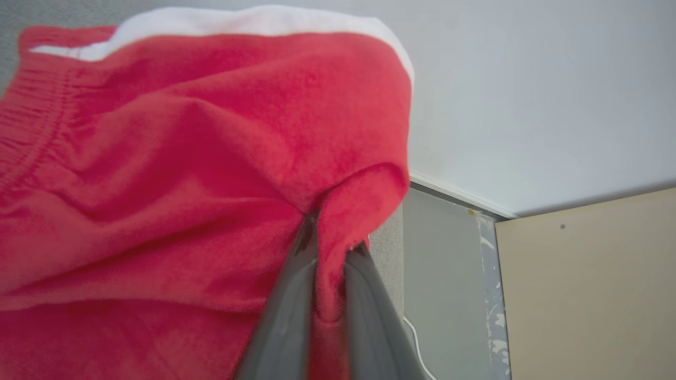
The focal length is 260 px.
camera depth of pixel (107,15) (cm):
18.9
